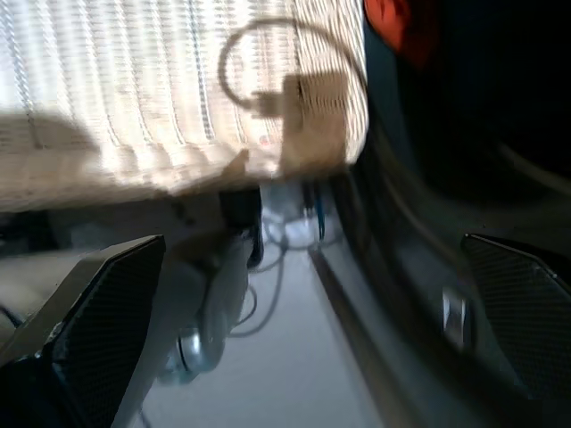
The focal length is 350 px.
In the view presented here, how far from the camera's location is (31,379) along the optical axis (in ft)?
0.197

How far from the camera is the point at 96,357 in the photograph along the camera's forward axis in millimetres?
75

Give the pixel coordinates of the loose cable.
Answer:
(282, 268)

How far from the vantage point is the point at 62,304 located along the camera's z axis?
71 mm
